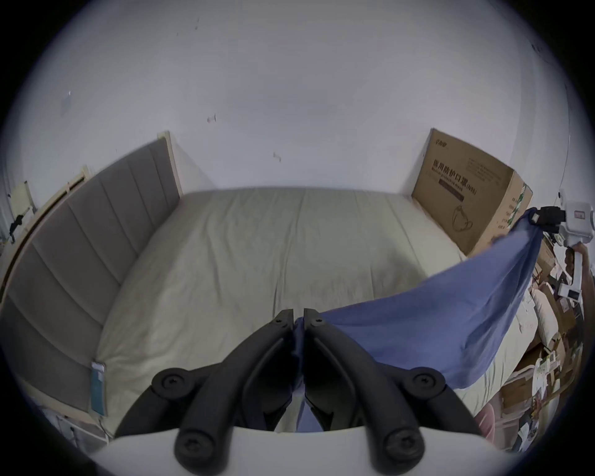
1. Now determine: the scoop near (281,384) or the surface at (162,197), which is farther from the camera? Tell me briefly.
I can't find the scoop in this picture.
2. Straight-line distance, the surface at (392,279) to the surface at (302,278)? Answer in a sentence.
A straight line from the surface at (392,279) to the surface at (302,278) would be 288 millimeters long.
